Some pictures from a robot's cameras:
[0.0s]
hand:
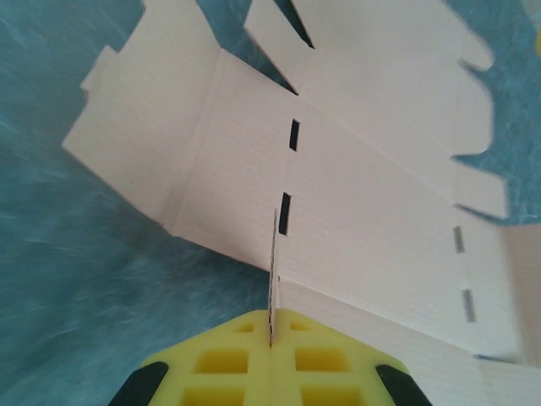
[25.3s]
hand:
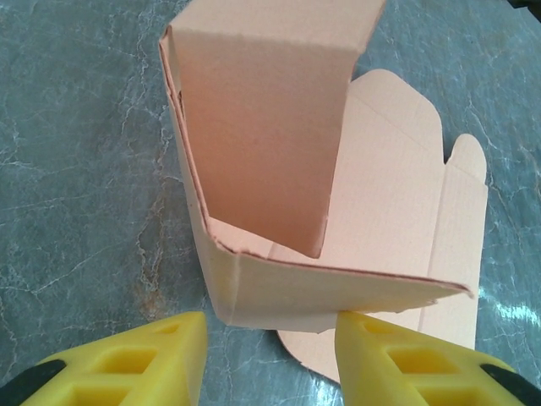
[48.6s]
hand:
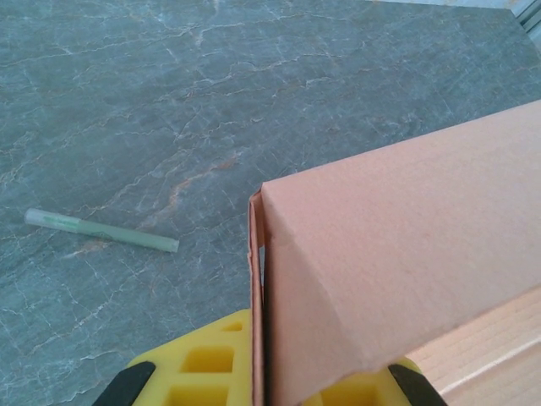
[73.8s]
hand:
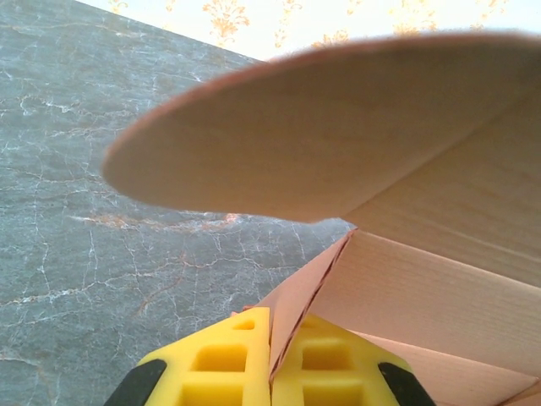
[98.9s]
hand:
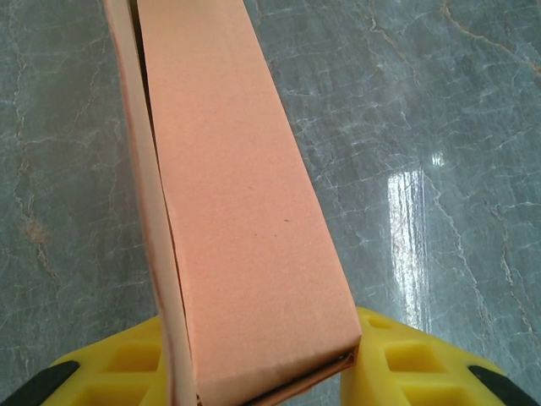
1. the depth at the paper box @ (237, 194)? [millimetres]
81
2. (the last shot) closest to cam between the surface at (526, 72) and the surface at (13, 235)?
surface at (13, 235)
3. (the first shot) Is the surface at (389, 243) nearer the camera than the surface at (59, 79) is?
No
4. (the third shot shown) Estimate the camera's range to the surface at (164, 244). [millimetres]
284
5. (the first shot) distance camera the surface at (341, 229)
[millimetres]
181
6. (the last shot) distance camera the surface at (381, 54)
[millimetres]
252
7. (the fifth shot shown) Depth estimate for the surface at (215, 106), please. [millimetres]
94
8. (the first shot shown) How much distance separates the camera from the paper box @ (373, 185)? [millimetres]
203
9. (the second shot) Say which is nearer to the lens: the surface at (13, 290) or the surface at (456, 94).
surface at (13, 290)
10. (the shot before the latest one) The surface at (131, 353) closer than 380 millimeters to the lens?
Yes
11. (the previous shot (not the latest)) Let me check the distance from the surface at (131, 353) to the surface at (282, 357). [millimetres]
120
